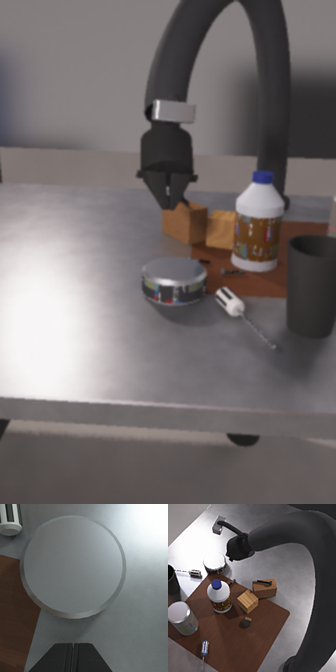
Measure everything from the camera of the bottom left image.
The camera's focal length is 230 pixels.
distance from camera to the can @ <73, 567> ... 182 millimeters
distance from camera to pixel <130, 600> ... 216 millimeters
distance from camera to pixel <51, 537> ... 185 millimeters
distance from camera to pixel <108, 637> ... 209 millimeters
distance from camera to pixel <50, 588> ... 178 millimeters
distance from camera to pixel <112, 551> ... 185 millimeters
